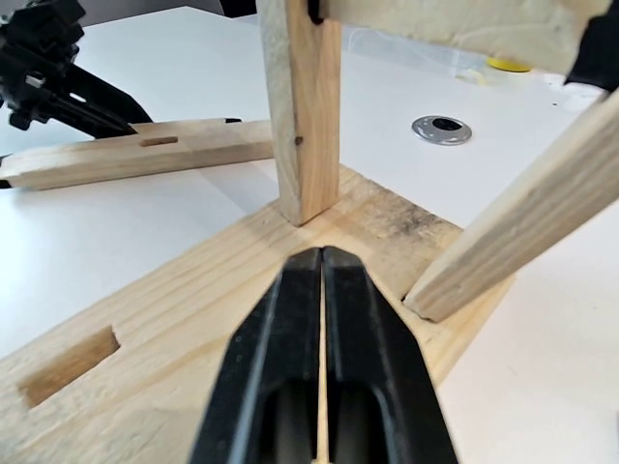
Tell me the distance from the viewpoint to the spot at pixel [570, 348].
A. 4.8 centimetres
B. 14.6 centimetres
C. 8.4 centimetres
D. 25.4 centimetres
B
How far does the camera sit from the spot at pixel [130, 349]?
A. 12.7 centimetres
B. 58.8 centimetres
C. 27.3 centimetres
A
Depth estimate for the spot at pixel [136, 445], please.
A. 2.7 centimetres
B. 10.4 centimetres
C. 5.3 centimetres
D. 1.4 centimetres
B
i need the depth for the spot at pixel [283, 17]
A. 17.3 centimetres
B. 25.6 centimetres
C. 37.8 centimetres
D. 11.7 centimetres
D
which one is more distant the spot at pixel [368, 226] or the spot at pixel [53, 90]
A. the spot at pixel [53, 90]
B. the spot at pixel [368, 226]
A
